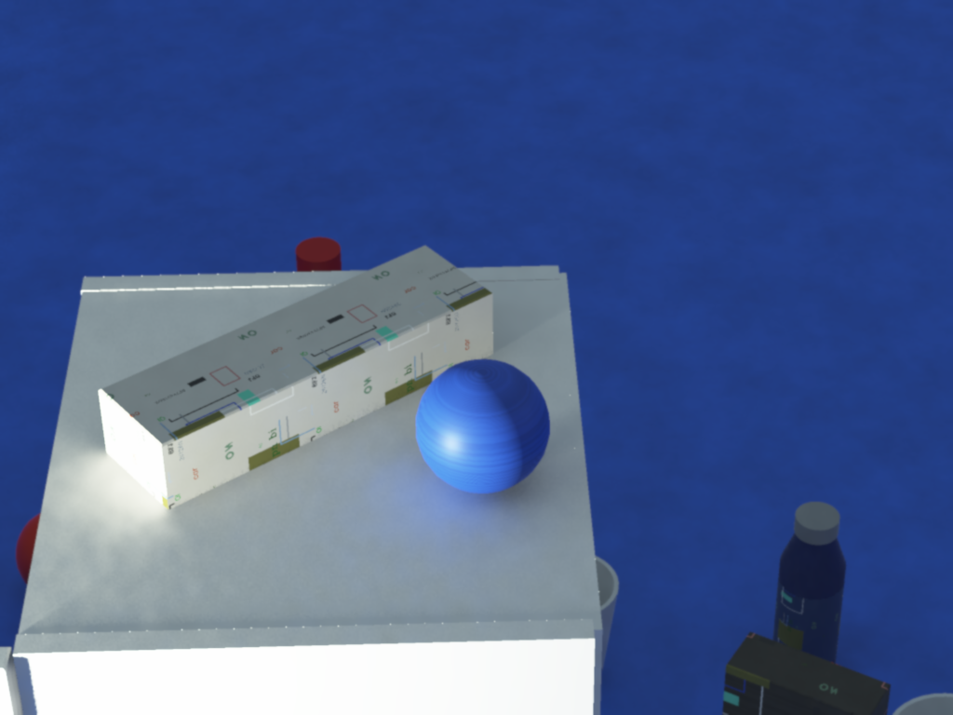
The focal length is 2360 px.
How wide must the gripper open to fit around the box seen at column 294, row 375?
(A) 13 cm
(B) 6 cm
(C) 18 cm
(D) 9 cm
(B) 6 cm

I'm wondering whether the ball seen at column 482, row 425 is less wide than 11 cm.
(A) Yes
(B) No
(A) Yes

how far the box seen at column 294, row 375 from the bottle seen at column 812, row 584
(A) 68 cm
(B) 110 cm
(A) 68 cm

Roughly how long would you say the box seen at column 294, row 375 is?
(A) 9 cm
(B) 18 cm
(B) 18 cm

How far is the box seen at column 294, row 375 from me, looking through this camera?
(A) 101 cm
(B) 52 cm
(A) 101 cm

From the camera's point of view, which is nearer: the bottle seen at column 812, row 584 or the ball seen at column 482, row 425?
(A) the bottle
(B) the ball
(B) the ball

